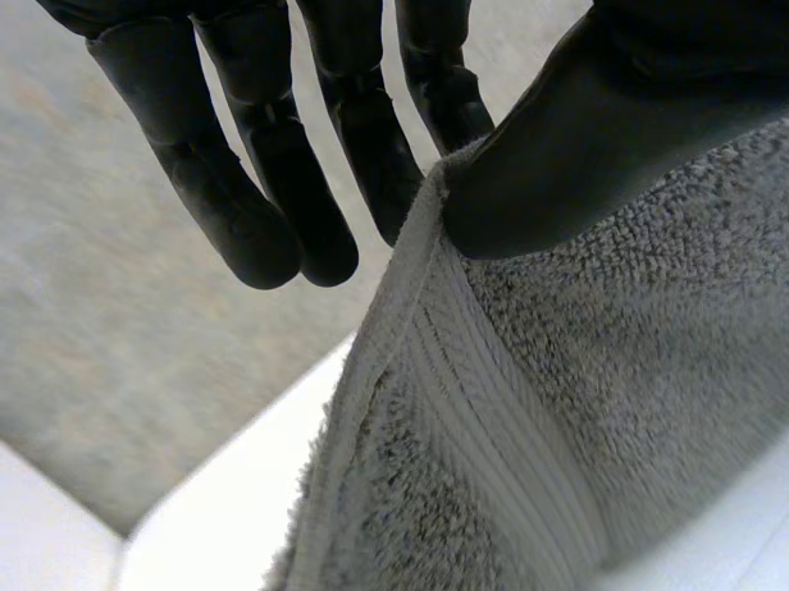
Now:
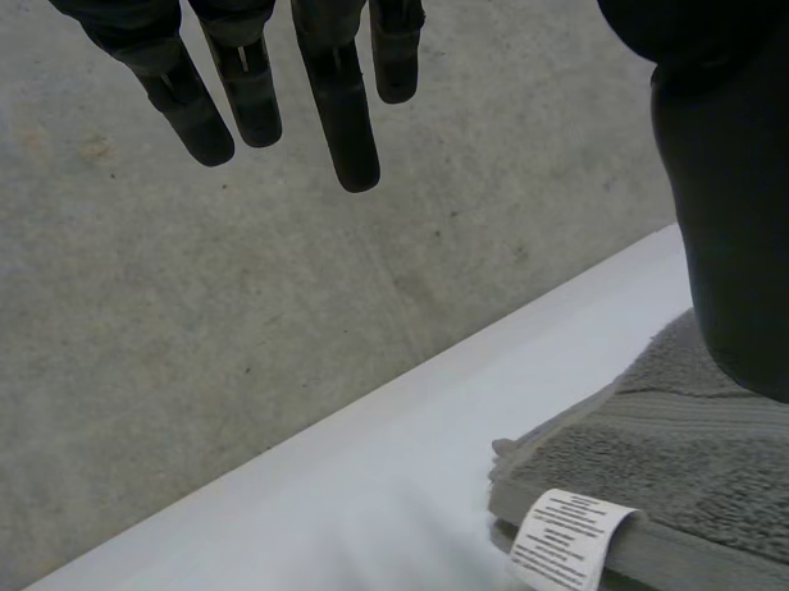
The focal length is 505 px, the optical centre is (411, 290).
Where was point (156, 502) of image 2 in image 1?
[249, 412]
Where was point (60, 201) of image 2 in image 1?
[79, 156]
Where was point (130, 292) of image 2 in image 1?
[173, 234]
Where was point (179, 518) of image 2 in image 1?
[281, 422]
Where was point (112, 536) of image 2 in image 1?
[220, 447]
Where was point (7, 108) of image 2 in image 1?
out of view
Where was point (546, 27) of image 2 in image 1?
out of view
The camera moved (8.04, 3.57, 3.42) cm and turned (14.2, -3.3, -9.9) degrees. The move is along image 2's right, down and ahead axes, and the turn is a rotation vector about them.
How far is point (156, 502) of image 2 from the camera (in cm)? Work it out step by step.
In image 1: (249, 412)
Lens distortion: small
With the camera's turn undone = (249, 412) rotated by (-14.2, 3.3, 9.9) degrees = (237, 521)
Parallax in x = 237 - 156 = 81 px
Pixels from centre = 237 - 411 = -174 px
Depth = (focal length * move right - pixels from centre * move ahead) / parallax = (505 * 8.04 - (-174) * 3.42) / 81 = (4060.2 - (-595.08)) / 81 = 4655.28 / 81 = 57.5 cm
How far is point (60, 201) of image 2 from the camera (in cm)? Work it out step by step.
In image 1: (79, 156)
Lens distortion: small
With the camera's turn undone = (79, 156) rotated by (-14.2, 3.3, 9.9) degrees = (148, 238)
Parallax in x = 148 - 60 = 88 px
Pixels from centre = 148 - 411 = -263 px
Depth = (focal length * move right - pixels from centre * move ahead) / parallax = (505 * 8.04 - (-263) * 3.42) / 88 = (4060.2 - (-899.46)) / 88 = 4959.66 / 88 = 56.4 cm
